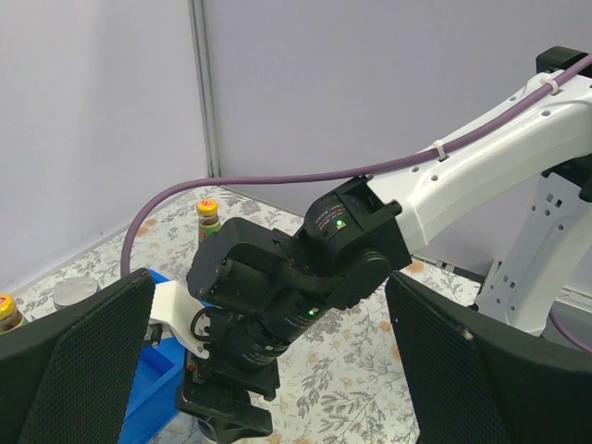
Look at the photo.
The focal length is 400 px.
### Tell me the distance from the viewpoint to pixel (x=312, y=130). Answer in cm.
90.3 cm, roughly.

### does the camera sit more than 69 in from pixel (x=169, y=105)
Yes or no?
No

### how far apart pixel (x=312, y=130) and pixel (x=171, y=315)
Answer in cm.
I'd say 65.0 cm.

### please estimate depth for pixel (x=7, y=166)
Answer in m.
The depth is 0.661 m.

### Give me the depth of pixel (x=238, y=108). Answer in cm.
The depth is 98.5 cm.

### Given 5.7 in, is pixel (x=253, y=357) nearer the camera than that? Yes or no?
No

